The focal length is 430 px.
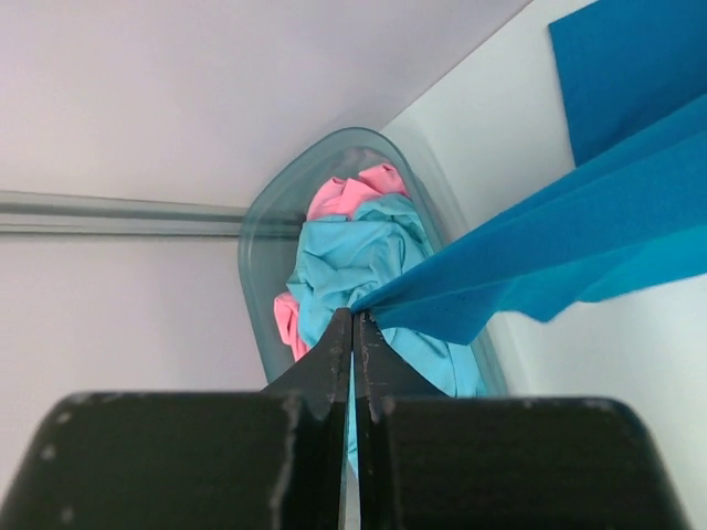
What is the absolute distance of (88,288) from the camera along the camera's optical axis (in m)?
0.38

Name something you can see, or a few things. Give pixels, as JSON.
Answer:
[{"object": "cloth", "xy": [574, 243]}]

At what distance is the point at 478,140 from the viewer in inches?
14.92

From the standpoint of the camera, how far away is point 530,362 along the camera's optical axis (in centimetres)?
35.5

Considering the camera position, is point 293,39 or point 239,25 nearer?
point 239,25

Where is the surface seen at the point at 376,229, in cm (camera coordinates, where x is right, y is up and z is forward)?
(1.8, 3.7, 40.8)

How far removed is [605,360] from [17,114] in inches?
17.12

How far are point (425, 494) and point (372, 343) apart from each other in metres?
0.08

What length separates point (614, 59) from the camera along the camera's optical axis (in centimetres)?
30.5

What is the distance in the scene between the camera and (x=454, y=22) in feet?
1.11

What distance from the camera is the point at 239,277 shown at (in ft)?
1.64

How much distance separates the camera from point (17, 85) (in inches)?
9.83

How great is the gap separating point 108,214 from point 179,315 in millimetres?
114

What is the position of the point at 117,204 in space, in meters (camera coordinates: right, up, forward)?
(-0.221, 0.059, 0.396)

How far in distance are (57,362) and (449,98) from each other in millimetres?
399

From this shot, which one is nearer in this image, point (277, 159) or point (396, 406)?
point (396, 406)

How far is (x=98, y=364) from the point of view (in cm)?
35.6

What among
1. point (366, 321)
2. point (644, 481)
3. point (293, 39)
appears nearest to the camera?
point (644, 481)
